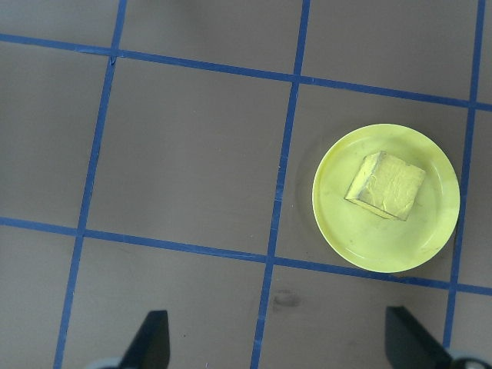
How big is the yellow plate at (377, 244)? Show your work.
True span ≈ 18.4 cm
Edges: (385, 124), (385, 271)
Span in the image = 271 - 124 = 147 px
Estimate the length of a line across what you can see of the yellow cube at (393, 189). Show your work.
True span ≈ 7.0 cm
Edges: (358, 172), (413, 199)
Span in the image = √((413 - 358)² + (199 - 172)²) = 61 px
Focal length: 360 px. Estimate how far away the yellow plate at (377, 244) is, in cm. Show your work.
Distance = focal length · true span / span in the image = 360 · 18.4 / 147 = 45.1 cm
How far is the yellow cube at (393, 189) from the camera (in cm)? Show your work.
Distance = focal length · true span / span in the image = 360 · 7.0 / 61 = 41.3 cm
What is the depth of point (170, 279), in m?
0.45
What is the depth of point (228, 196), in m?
0.45
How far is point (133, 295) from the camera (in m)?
0.45
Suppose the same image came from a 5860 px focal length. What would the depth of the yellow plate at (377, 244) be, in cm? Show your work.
Distance = focal length · true span / span in the image = 5860 · 18.4 / 147 = 733.5 cm
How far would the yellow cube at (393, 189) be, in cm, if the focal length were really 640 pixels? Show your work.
Distance = focal length · true span / span in the image = 640 · 7.0 / 61 = 73.4 cm
